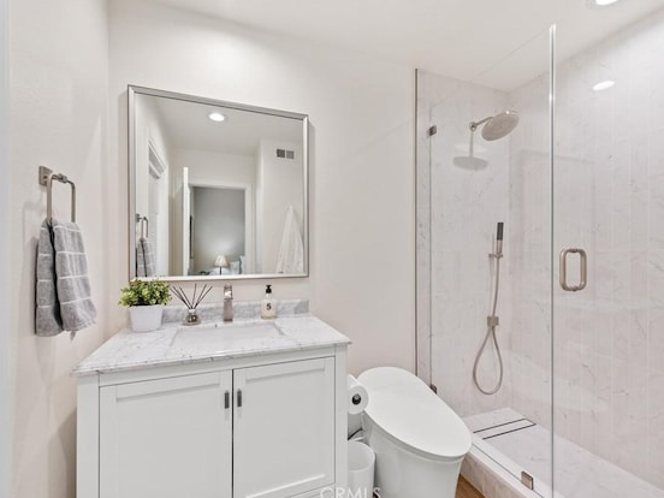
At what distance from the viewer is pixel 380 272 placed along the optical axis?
197 cm

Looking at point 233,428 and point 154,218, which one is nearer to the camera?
point 233,428

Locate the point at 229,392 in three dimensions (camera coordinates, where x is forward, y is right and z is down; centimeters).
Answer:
(111, -36, 51)

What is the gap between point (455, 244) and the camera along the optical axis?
2.07 meters

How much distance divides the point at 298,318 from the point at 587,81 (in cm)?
209

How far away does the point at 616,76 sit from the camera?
172 cm

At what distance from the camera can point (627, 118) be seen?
5.49 feet

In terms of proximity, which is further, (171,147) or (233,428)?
(171,147)

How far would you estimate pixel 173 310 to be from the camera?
1.53 meters

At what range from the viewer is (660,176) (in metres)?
1.56

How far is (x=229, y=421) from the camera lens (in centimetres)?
110

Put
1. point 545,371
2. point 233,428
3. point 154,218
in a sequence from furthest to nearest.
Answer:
1. point 545,371
2. point 154,218
3. point 233,428

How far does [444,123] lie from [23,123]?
2.05 m

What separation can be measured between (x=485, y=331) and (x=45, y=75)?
245cm

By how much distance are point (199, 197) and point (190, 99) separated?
50 centimetres

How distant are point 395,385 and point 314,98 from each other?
1739mm

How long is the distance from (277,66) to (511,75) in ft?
4.76

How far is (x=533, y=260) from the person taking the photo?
80.8 inches

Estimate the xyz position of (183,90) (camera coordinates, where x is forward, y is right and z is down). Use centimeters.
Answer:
(158, -75, -80)

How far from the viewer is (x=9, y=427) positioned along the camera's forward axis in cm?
73

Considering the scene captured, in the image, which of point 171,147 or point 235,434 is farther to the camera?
point 171,147

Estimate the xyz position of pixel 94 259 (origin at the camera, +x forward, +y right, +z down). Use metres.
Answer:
(1.30, -0.99, 0.04)

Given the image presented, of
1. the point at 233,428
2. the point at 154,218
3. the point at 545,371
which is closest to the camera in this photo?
the point at 233,428
